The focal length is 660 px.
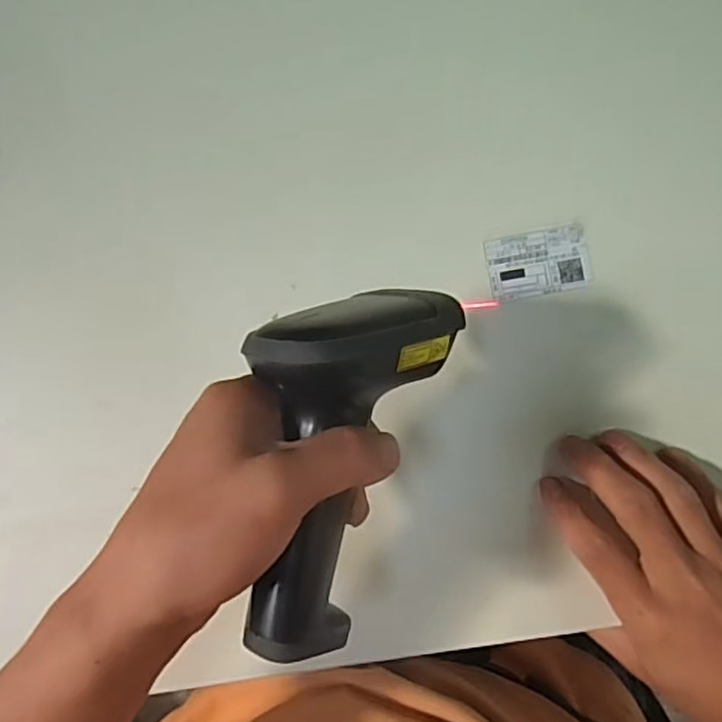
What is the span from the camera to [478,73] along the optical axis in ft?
2.002

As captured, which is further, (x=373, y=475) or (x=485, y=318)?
(x=485, y=318)

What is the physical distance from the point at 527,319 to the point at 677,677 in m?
0.203

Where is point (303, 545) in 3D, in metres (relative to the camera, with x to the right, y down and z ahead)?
(-0.023, 0.075, 0.270)

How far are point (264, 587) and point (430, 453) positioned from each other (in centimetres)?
14.7

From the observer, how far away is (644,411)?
1.271 ft

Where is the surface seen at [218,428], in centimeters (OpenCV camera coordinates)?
(-5.5, 2.6, 25.5)

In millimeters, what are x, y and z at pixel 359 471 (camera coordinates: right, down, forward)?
(0, 42, 254)

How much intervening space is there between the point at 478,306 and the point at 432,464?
9.8 cm

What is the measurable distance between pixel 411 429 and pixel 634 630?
15.7 centimetres

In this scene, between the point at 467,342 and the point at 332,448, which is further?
the point at 467,342

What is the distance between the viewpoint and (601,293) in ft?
1.261

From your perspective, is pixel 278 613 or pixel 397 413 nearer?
pixel 278 613

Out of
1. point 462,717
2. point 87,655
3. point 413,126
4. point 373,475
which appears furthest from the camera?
point 413,126

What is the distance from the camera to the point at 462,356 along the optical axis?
0.392 metres

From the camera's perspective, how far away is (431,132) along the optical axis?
2.021 ft

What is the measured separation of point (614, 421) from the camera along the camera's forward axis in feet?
1.265

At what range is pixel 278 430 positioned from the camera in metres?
0.271

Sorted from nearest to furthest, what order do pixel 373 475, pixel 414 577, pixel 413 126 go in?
pixel 373 475 → pixel 414 577 → pixel 413 126

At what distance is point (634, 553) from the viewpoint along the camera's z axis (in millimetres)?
350

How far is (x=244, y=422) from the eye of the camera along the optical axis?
259 millimetres

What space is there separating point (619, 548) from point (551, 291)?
0.486ft

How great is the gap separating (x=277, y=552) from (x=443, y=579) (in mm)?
167
